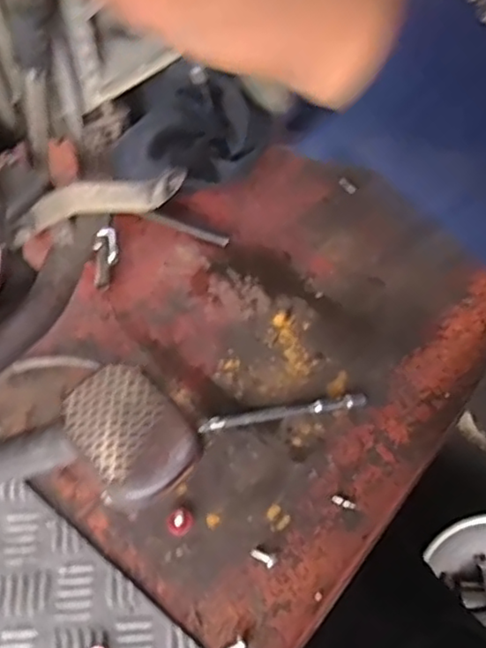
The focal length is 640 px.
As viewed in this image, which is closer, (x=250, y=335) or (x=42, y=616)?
(x=42, y=616)

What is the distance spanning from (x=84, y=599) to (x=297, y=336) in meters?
0.30

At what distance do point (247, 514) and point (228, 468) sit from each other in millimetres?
42

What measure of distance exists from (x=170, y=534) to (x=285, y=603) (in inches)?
3.98

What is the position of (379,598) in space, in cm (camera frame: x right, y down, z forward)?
(13.3, 26.7, 62.5)

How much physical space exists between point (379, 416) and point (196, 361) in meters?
0.17

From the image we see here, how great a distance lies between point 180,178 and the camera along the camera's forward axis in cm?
34.7

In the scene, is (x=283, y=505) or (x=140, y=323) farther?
(x=140, y=323)

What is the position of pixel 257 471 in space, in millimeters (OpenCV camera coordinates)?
(12, 123, 534)

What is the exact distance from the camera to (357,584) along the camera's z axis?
629 mm

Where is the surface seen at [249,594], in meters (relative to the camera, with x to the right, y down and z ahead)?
(0.005, 0.206, 0.482)

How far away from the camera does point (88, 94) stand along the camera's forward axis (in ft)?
1.13

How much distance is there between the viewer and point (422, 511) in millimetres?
1157

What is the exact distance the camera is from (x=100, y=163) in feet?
1.33

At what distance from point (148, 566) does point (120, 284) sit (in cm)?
27.9

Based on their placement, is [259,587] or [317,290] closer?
[259,587]

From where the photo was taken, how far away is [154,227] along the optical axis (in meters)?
0.68

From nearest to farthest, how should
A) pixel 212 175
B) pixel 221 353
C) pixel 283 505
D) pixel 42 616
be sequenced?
pixel 42 616
pixel 283 505
pixel 221 353
pixel 212 175

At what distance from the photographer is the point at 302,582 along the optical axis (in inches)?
19.29

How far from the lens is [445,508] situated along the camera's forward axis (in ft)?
3.73

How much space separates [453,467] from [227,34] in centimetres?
102.1

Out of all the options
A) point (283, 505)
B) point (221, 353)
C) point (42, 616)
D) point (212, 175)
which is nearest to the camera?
point (42, 616)

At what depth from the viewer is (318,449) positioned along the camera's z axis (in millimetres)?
553
